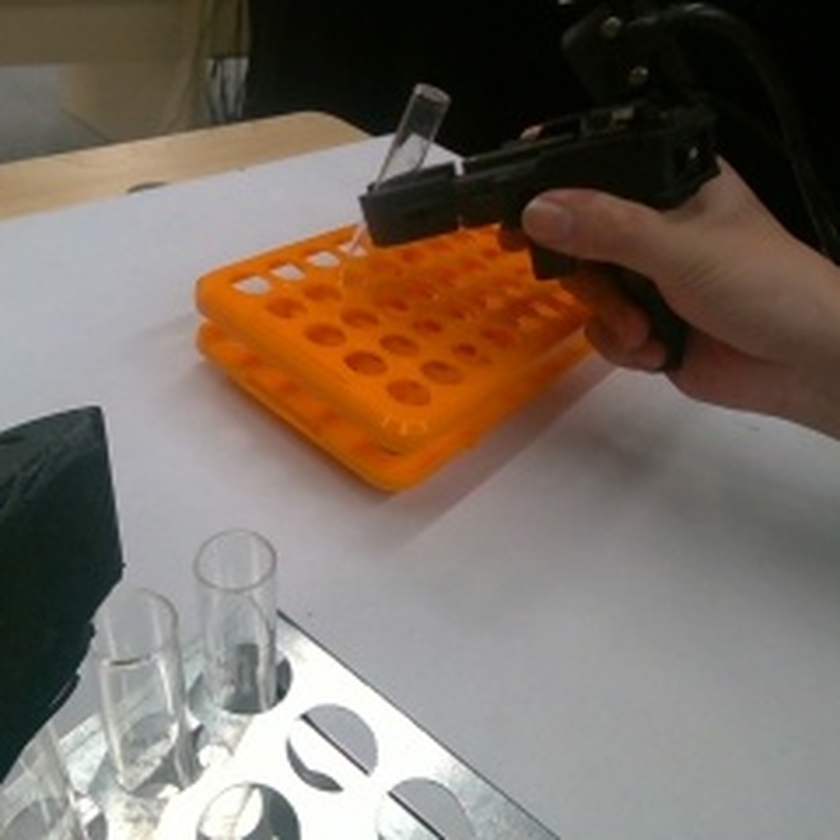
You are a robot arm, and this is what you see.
Where along the depth axis is the test tube @ [232, 568], counting from the camera? Roughly is fine.
=> 6 in
